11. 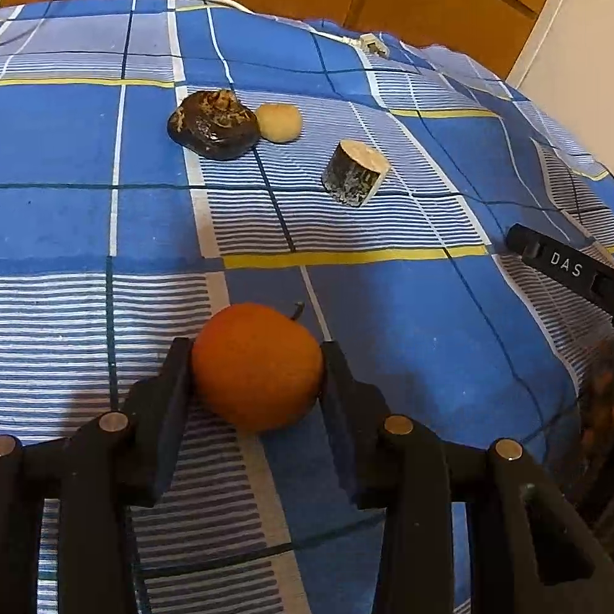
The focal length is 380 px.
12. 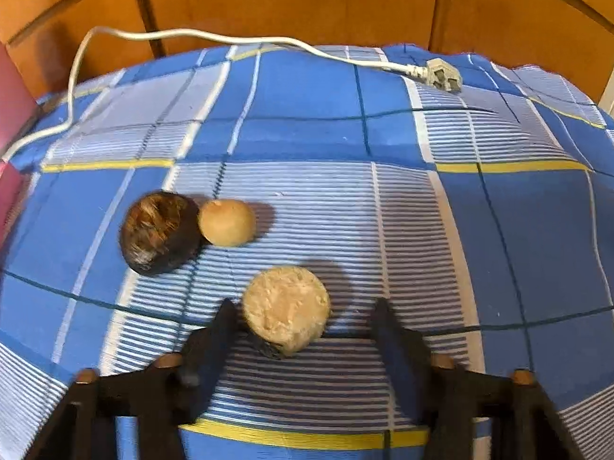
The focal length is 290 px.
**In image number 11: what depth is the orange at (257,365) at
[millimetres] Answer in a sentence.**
The distance between the lens and the orange at (257,365) is 95mm.

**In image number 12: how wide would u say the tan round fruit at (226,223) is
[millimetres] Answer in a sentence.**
The tan round fruit at (226,223) has a width of 29mm.

